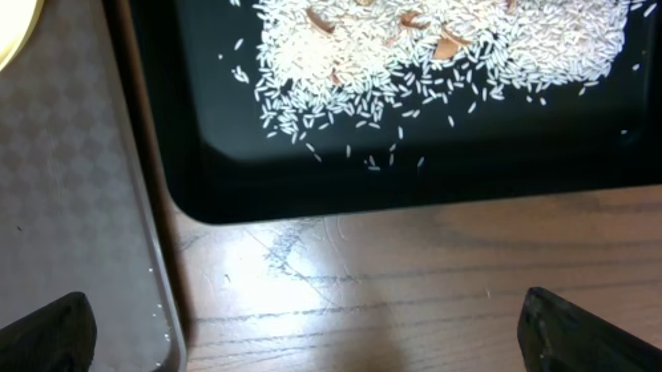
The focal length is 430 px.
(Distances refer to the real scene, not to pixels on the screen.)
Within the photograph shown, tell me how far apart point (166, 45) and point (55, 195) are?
123mm

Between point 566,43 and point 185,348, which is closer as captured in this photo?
point 566,43

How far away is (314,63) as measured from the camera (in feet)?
0.77

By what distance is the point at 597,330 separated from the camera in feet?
0.25

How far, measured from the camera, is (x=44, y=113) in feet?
0.79

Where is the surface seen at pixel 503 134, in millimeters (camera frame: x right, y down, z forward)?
(97, -29, 251)

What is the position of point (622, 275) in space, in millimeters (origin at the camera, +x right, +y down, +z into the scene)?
(181, 55, 283)

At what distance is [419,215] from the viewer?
26.8 centimetres

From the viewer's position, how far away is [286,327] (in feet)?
0.95

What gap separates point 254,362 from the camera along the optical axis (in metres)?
0.30

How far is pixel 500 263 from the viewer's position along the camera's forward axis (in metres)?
0.28

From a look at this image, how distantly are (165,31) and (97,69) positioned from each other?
0.05 meters

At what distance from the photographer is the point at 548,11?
0.23 meters

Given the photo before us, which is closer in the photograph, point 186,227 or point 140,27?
point 140,27

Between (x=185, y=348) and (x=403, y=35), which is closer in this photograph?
(x=403, y=35)

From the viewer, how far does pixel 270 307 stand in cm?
28.5

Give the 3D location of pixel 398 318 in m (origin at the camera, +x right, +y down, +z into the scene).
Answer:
(0.043, 0.086, 0.289)

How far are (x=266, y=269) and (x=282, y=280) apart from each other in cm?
1.3

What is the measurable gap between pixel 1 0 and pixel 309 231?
22.0 cm

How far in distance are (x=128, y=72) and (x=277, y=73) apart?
0.09m

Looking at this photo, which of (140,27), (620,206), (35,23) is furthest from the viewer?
(620,206)

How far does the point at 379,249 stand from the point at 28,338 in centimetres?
21.9

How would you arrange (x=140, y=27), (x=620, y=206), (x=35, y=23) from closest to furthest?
(x=140, y=27), (x=35, y=23), (x=620, y=206)
